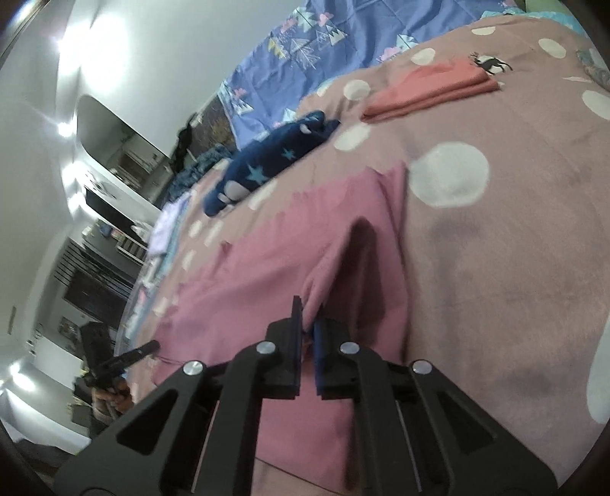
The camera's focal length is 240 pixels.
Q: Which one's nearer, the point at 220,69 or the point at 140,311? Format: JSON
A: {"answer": "point at 140,311"}
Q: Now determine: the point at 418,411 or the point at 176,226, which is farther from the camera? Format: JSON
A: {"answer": "point at 176,226"}
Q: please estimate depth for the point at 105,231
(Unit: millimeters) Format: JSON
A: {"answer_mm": 3278}
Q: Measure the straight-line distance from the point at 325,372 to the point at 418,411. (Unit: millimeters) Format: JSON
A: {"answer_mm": 36}
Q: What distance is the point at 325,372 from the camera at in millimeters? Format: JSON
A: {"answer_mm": 74}
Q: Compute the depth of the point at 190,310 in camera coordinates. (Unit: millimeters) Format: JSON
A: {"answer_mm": 307}
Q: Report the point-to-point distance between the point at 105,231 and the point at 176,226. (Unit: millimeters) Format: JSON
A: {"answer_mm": 4056}
